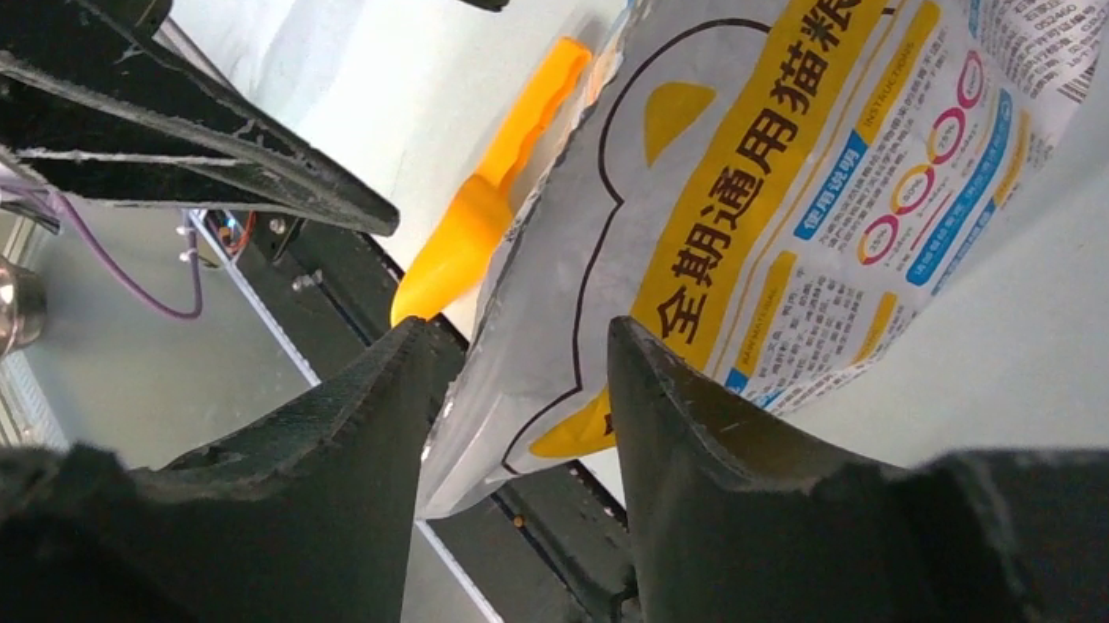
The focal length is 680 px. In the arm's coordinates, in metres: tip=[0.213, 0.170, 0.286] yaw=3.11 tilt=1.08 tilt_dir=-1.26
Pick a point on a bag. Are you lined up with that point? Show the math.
Bag: at (824, 150)
Going straight down, the gripper lands at: (585, 323)
Gap right in the picture ≈ 0.052 m
Gap up in the picture ≈ 0.051 m
Picture right, in the arm's axes = (cos(yaw), sin(yaw)) = (cos(3.11), sin(3.11)) = (-1.000, 0.032)
Picture up, in the arm's axes = (-sin(yaw), cos(yaw)) = (-0.032, -1.000)
Move = gap right × picture right + gap up × picture up = 0.052 × (-1.000, 0.032) + 0.051 × (-0.032, -1.000) = (-0.054, -0.049) m
Target = tip + move = (0.213, 0.170) + (-0.054, -0.049) = (0.159, 0.121) m
Length of the move = √((-0.054)² + (-0.049)²) = 0.073 m
Lined up (within 0.02 m)? 0.073 ≥ 0.02, so no
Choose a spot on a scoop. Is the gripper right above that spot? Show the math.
Scoop: at (485, 205)
Going straight down, the gripper lands at: (585, 323)
Gap right in the picture ≈ -0.172 m
Gap up in the picture ≈ 0.072 m
Picture right, in the arm's axes = (cos(yaw), sin(yaw)) = (cos(3.11), sin(3.11)) = (-1.000, 0.032)
Picture up, in the arm's axes = (-sin(yaw), cos(yaw)) = (-0.032, -1.000)
Move = gap right × picture right + gap up × picture up = -0.172 × (-1.000, 0.032) + 0.072 × (-0.032, -1.000) = (0.170, -0.078) m
Target = tip + move = (0.213, 0.170) + (0.170, -0.078) = (0.383, 0.092) m
Length of the move = √(0.170² + (-0.078)²) = 0.187 m
Lined up (within 0.02 m)? 0.187 ≥ 0.02, so no
